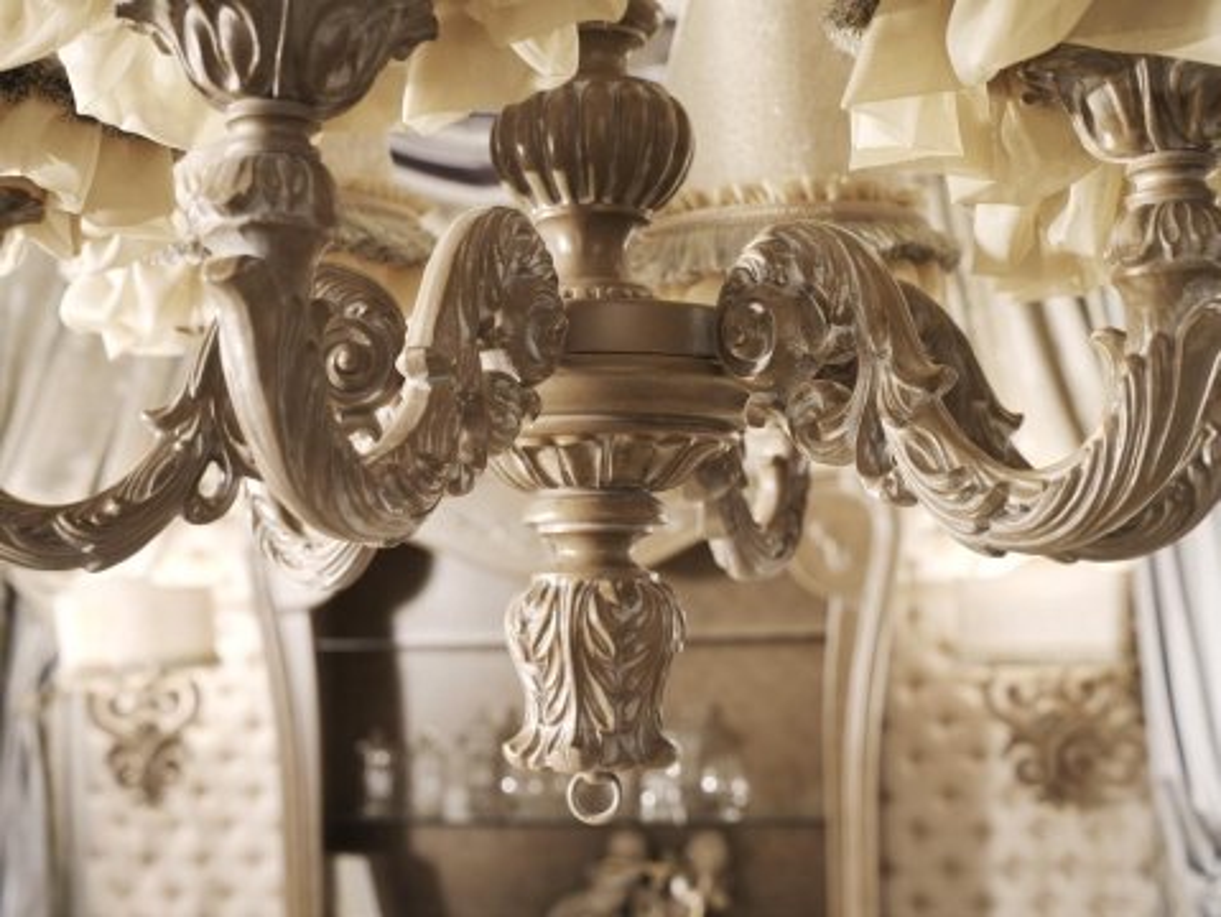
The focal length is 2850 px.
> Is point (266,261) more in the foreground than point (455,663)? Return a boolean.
True
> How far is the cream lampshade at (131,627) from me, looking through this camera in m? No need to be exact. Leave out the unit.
4.8
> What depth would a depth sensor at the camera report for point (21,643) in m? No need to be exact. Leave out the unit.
5.1
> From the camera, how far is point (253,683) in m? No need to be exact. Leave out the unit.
5.1
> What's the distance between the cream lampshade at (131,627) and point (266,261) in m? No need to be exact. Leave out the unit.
2.7
